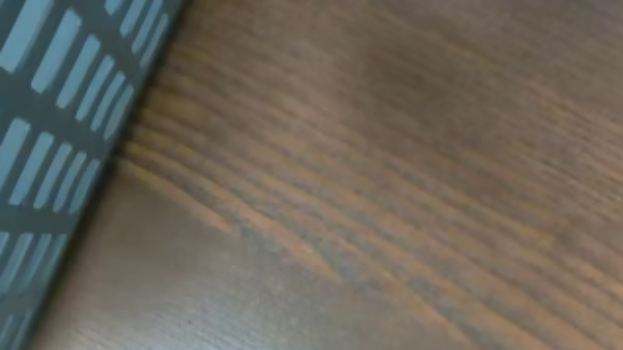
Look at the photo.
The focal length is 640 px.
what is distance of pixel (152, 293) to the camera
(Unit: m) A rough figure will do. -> Its depth is about 0.33 meters.
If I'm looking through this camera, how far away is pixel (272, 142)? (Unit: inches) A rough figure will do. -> Estimated at 14 inches.
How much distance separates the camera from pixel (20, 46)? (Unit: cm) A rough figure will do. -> Close to 18 centimeters.
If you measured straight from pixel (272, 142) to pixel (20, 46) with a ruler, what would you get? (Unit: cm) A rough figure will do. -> Around 17 centimeters, point to point.
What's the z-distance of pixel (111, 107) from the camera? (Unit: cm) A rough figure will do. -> Maybe 28 centimeters.
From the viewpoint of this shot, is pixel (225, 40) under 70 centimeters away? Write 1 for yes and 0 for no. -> 1
